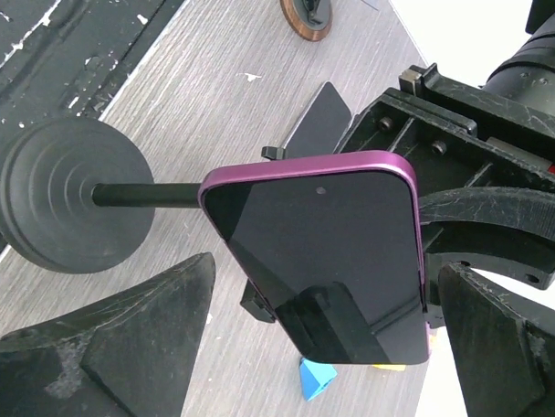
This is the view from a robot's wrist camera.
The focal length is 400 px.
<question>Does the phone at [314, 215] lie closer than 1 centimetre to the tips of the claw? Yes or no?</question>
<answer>No</answer>
